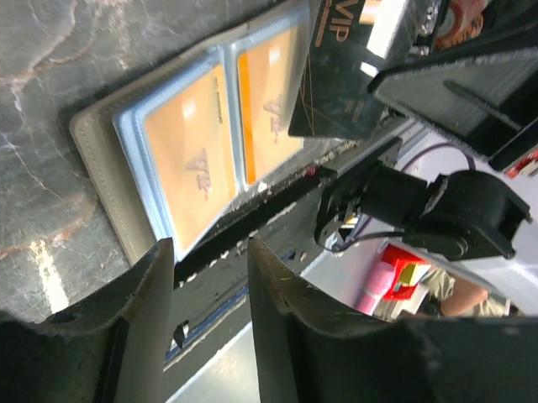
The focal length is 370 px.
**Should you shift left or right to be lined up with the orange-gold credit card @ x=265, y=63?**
right

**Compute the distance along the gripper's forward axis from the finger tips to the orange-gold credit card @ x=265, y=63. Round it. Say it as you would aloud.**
ten centimetres

